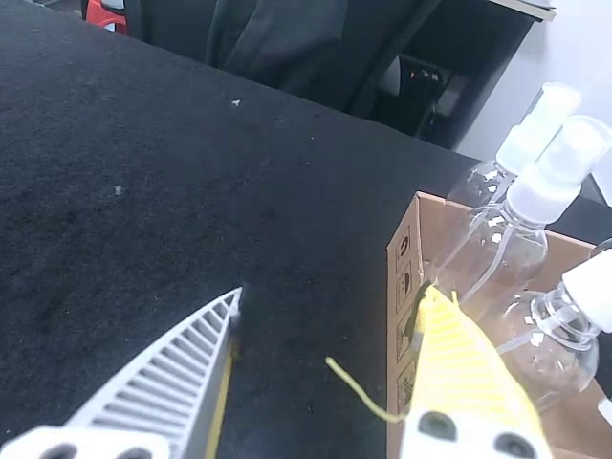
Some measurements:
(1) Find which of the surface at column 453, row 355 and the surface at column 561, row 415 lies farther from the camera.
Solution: Probably the surface at column 561, row 415.
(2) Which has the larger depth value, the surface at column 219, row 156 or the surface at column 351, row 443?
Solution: the surface at column 219, row 156
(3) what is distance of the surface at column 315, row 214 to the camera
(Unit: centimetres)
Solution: About 32.4 centimeters from the camera.
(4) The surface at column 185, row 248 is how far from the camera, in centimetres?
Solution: Roughly 27.3 centimeters from the viewpoint.
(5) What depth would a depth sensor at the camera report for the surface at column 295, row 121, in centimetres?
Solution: Maybe 41.3 centimeters.
